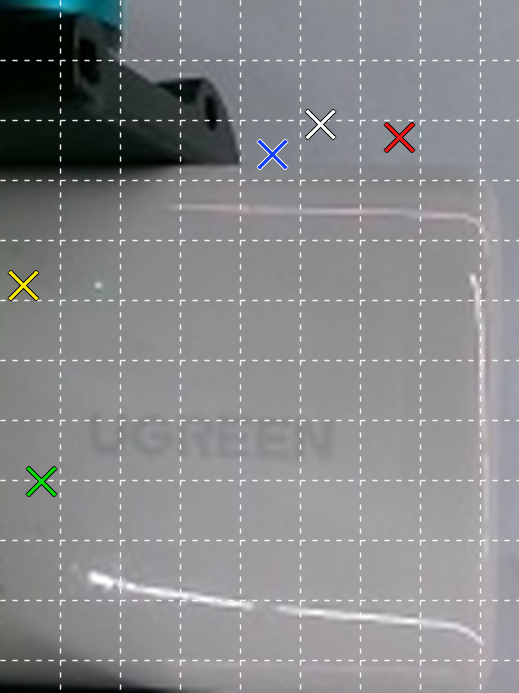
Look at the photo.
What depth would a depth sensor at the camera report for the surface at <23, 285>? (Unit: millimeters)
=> Approximately 87 millimeters.
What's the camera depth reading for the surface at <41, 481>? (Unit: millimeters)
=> Approximately 87 millimeters.
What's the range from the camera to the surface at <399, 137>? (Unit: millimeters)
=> Approximately 136 millimeters.
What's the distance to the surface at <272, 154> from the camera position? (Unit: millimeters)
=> Approximately 134 millimeters.
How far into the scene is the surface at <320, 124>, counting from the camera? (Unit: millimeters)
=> Approximately 135 millimeters.
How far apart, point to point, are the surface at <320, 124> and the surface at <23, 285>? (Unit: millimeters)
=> Approximately 62 millimeters.
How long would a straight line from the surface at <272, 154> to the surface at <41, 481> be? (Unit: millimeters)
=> Approximately 66 millimeters.
